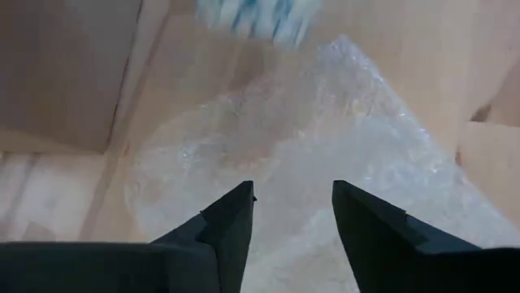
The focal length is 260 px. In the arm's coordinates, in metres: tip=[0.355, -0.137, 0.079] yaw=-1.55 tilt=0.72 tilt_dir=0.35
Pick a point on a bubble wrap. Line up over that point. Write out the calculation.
Bubble wrap: at (317, 127)
Going straight down, the gripper lands at: (309, 212)
Offset right in the image ≈ 0.010 m
Offset up in the image ≈ 0.061 m
Image right, in the arm's axes = (cos(yaw), sin(yaw)) = (cos(-1.55), sin(-1.55)) = (0.021, -1.000)
Image up, in the arm's axes = (-sin(yaw), cos(yaw)) = (1.000, 0.021)
Move = offset right × image right + offset up × image up = 0.010 × (0.021, -1.000) + 0.061 × (1.000, 0.021) = (0.061, -0.009) m
Goal = tip + move = (0.355, -0.137) + (0.061, -0.009) = (0.416, -0.146) m
Distance to move = √(0.061² + (-0.009)²) = 0.062 m
Lined up already (within 0.02 m)? 0.062 ≥ 0.02, so no
